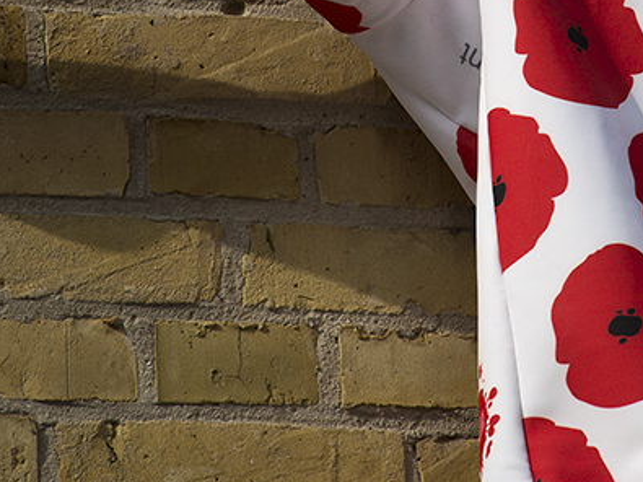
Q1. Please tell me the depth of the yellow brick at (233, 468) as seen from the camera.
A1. Maybe 1106 millimeters.

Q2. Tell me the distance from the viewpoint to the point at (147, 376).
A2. 1109 millimeters or so.

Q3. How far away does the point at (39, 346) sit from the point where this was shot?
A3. Estimated at 1107 millimeters.

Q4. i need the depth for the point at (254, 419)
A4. 1112 millimeters, roughly.

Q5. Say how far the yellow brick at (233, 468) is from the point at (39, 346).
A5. The distance is about 154 millimeters.

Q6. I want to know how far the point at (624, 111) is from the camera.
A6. Somewhere near 984 millimeters.

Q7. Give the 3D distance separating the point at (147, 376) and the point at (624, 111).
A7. Close to 378 millimeters.

